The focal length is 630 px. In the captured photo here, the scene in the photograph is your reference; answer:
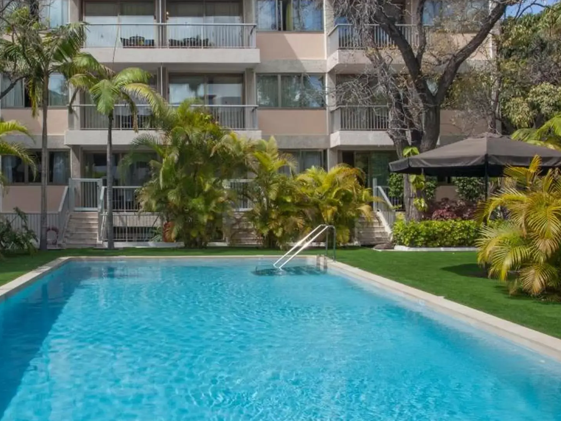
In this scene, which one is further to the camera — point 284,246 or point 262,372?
point 284,246

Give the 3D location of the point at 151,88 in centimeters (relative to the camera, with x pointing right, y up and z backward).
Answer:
(-434, 409, -2071)

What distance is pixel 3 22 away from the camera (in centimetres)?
1864

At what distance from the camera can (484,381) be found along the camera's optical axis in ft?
22.6

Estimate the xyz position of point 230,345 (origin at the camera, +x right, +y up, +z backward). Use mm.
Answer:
(-662, -1728, -8155)

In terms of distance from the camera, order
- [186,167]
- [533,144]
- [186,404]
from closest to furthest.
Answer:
[186,404], [533,144], [186,167]

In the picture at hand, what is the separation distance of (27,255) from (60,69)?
5559 millimetres

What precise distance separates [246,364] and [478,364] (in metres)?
2.56

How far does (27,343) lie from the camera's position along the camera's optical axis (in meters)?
7.95

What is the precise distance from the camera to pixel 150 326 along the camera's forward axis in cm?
914

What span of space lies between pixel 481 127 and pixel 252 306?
15.4 meters

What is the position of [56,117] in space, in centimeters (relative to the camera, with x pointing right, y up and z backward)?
(-832, 347, -2248)

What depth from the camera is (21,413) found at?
5479 millimetres

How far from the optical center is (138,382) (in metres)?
6.46

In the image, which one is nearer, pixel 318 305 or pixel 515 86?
pixel 318 305

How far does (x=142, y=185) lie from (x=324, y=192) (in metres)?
5.93

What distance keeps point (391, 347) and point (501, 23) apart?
62.0ft

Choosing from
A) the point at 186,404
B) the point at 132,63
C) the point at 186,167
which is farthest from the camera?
the point at 132,63

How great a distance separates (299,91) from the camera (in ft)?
79.9

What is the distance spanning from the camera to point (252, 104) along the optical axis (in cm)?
2321

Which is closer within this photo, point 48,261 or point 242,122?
point 48,261

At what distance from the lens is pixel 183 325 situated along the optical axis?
9.31m

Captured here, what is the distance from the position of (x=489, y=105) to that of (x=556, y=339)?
1705 cm
